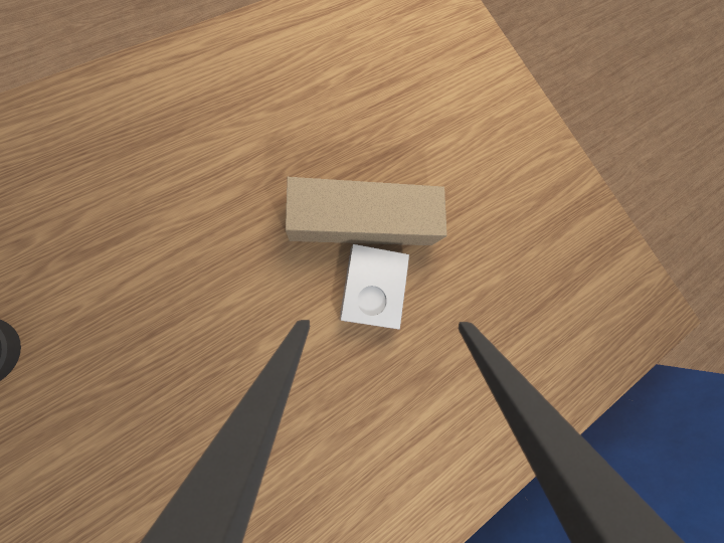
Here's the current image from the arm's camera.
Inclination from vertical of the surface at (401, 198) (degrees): 90
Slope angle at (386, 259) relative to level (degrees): 0
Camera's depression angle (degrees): 78
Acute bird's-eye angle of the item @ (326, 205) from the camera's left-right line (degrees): 0
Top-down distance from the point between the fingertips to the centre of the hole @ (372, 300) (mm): 56
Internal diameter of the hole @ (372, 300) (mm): 44
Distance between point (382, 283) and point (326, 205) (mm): 138
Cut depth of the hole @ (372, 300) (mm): 8
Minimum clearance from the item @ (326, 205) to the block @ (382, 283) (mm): 8
